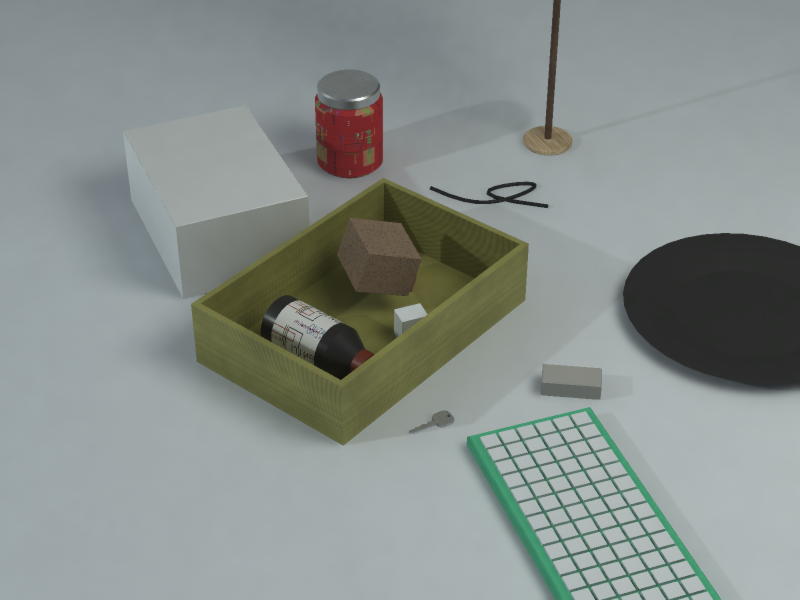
Which object, point [99, 146] or the bottle seen at [314, 336], has more distance to the camera?
point [99, 146]
Which is at less depth: point [456, 598] or point [100, 358]?
point [456, 598]
quick check: point [552, 92] or the block seen at [571, 381] closer to cam?
the block seen at [571, 381]
Tell me how far into the scene the box seen at [212, 195] sits, measured from the camera. Report lengths in m.
roughly 1.69 m
What's the z-distance of the key seen at [437, 420] from the camera in m?
roughly 1.55 m
